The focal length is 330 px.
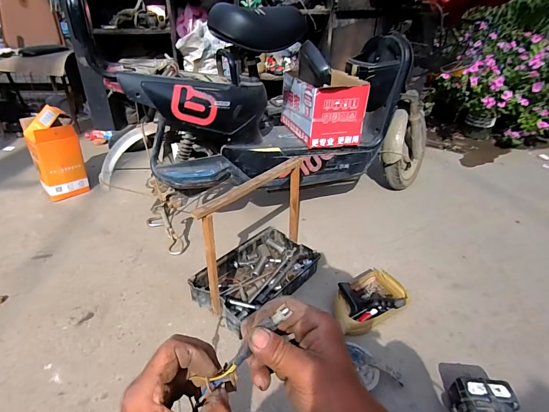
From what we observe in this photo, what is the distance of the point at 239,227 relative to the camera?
4.258ft

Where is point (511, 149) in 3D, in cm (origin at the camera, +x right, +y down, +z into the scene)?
(121.7, -29.1, 177.5)

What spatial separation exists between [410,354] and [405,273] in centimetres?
31.0

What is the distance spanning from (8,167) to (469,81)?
2.328 meters

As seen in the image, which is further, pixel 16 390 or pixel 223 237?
pixel 223 237

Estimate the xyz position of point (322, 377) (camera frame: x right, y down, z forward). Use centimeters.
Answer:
(3.8, 13.7, 26.4)

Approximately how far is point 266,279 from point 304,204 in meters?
0.506

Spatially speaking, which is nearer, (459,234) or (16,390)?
(16,390)

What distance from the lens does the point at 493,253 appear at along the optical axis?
1.194m

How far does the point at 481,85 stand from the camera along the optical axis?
61.06 inches

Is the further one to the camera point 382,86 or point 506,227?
point 506,227

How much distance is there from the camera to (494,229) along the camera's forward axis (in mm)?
1284

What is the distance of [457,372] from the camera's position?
2.813ft

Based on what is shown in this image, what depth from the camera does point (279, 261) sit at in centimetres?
108.9

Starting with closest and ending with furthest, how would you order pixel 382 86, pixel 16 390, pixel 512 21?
1. pixel 16 390
2. pixel 382 86
3. pixel 512 21

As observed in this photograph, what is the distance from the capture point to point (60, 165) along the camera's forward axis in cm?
128.6

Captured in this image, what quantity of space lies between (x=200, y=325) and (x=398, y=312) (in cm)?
57.8

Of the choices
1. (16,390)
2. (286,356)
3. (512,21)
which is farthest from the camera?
(512,21)

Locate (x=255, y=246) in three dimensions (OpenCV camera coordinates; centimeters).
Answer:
(-6.7, 14.1, 113.8)

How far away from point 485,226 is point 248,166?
0.946 m

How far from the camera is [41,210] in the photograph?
129.4 centimetres

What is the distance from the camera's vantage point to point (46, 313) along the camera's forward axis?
35.37 inches

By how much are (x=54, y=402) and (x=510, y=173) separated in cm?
197.4
